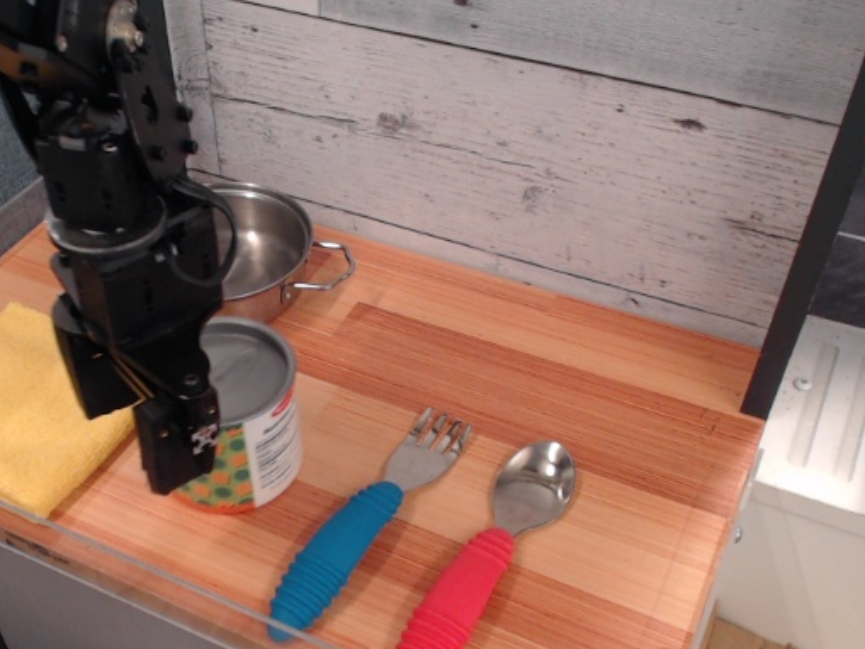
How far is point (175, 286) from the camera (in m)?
0.367
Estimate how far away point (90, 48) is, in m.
0.278
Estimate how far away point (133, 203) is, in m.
0.334
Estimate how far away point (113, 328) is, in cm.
36.1
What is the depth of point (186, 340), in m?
0.368
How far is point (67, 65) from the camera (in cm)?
26.9
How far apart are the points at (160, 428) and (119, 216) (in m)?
0.076
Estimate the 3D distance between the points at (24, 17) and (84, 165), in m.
0.070
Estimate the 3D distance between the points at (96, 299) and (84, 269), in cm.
1.1
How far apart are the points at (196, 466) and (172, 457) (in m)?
0.014
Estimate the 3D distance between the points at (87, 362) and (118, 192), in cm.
10.6
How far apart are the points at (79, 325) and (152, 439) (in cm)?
6.5
